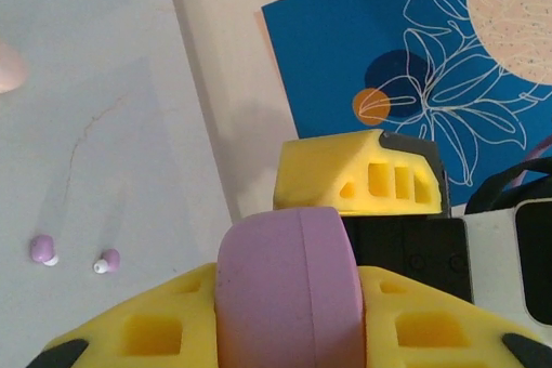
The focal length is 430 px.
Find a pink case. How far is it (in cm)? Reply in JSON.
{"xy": [288, 292], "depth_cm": 6.9}
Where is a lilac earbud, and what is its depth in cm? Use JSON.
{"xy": [42, 251], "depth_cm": 33.9}
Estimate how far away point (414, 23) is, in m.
0.687
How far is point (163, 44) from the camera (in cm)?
65.1
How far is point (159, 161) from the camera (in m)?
0.546
